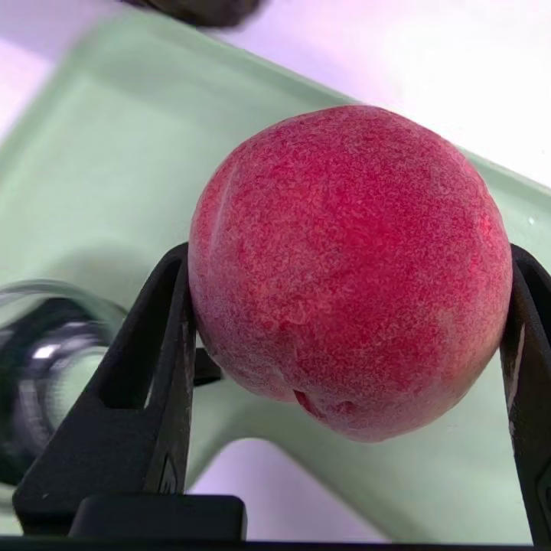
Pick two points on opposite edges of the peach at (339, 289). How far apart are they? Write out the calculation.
Real span ≈ 6.2 cm
Opposite edges: (287, 401), (418, 125)
Apparent span = √((418 − 287)² + (401 − 125)²) = 306 px
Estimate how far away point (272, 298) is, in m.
0.088
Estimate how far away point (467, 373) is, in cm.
9.4
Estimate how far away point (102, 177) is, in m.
0.240
